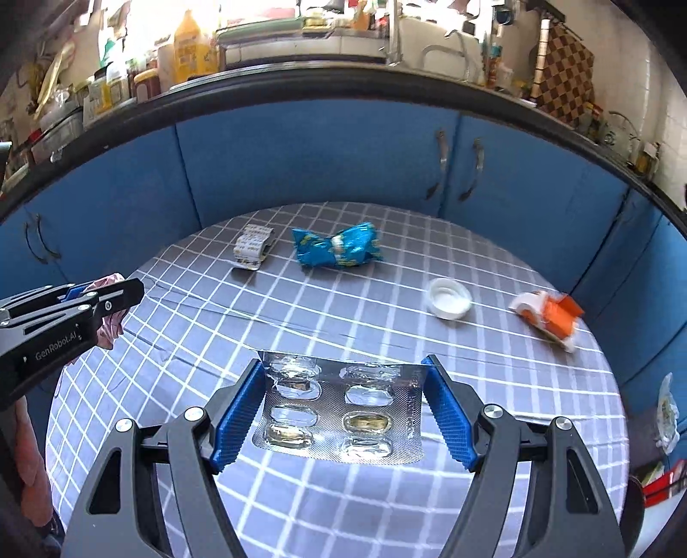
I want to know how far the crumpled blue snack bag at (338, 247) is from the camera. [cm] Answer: 23.0 cm
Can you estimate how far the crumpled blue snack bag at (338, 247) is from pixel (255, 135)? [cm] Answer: 17.7 cm
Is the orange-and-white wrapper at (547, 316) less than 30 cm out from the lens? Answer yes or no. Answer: Yes
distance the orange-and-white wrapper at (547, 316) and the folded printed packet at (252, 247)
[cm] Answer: 27.9 cm
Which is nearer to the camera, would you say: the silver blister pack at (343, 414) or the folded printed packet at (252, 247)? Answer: The silver blister pack
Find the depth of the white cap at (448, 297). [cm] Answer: 22.3 cm
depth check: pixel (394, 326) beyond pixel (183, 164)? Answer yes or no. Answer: No
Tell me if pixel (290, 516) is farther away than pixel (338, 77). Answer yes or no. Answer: No
